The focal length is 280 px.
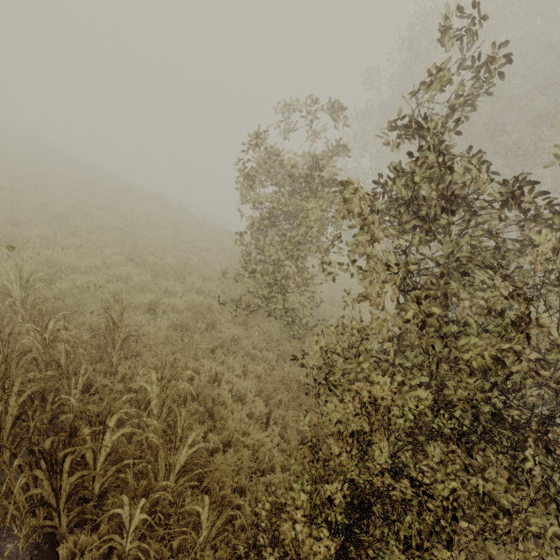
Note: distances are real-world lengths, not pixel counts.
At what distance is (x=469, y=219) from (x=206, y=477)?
4.93 metres

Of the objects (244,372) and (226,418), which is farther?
(244,372)

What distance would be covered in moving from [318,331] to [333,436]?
6054 millimetres

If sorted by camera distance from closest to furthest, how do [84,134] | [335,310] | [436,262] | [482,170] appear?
[482,170] < [436,262] < [335,310] < [84,134]

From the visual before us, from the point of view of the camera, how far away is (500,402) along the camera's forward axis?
107 inches

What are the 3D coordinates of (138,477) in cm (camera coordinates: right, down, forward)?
(-188, 262, 378)

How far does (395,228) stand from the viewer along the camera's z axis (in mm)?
3358

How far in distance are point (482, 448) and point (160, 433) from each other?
12.0ft

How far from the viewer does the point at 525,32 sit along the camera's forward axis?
1153 cm

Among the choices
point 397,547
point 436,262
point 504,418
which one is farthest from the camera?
point 436,262

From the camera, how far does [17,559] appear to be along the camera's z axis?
3110 mm

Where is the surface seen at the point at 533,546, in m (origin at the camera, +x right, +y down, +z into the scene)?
(2.51, 2.64, 2.81)

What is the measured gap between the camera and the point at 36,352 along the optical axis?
14.4 feet

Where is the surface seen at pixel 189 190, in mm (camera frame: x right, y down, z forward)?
(-10074, -9990, 31612)

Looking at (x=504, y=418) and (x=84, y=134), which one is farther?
(x=84, y=134)

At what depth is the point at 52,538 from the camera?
331cm

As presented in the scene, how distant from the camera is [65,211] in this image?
36.3 ft

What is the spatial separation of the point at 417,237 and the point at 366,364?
158cm

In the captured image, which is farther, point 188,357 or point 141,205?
point 141,205

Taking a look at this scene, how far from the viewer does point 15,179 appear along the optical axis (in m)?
13.2

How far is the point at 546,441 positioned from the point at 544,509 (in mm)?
642

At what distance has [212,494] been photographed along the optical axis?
4036 mm

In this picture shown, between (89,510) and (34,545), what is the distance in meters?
0.54
